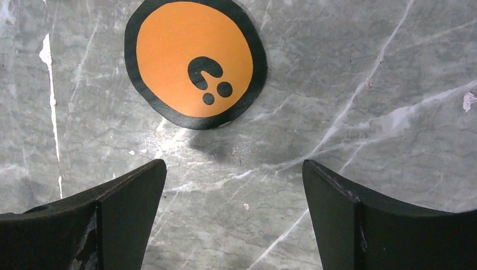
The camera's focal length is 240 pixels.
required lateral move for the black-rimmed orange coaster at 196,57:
Left.
